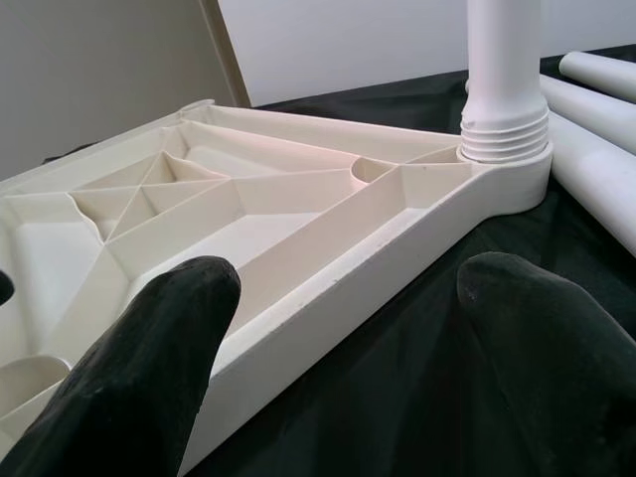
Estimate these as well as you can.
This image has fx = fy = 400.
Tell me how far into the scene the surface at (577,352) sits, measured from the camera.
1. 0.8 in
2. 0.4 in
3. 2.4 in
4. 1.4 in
3.
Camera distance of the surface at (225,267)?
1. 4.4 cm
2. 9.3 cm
2.
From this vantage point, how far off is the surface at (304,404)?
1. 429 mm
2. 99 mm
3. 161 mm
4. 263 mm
3.
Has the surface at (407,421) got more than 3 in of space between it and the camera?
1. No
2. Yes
2.
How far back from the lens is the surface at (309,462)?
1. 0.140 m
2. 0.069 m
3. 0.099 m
1.
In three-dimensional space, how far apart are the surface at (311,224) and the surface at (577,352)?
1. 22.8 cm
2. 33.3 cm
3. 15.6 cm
3.
